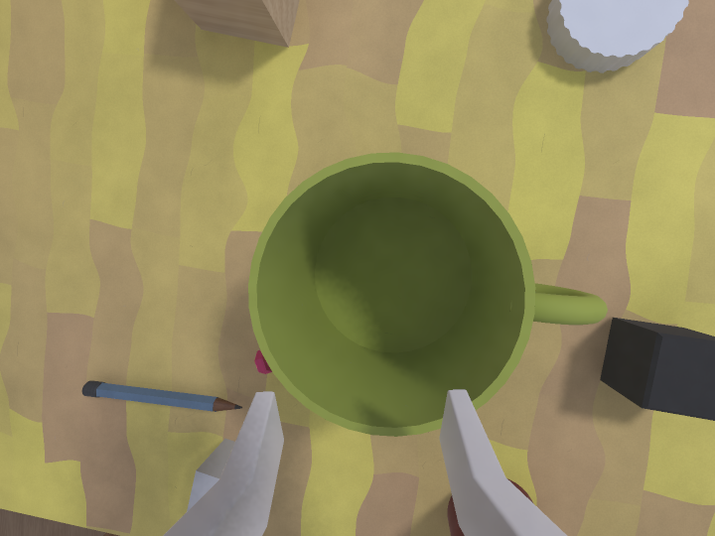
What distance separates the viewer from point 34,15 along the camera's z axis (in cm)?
20.8

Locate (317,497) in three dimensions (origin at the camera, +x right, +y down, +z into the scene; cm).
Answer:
(-2.4, 13.9, 20.6)

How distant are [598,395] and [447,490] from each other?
0.098 m

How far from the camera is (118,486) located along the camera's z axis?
22.3 centimetres

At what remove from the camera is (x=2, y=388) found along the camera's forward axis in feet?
0.751

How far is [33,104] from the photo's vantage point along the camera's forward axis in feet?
0.696

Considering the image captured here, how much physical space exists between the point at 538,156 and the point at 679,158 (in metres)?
0.066

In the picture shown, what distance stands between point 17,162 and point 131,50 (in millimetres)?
104

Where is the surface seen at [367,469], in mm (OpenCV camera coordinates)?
(6, 118, 200)

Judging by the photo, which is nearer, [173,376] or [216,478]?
[216,478]

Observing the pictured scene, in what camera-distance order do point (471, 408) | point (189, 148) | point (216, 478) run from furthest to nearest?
1. point (189, 148)
2. point (216, 478)
3. point (471, 408)

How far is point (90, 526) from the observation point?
8.95 inches

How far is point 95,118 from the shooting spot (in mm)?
207

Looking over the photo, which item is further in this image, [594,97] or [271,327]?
[594,97]

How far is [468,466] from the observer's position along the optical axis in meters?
0.068

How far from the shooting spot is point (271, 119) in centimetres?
19.4

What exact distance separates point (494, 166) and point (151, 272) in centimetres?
20.9
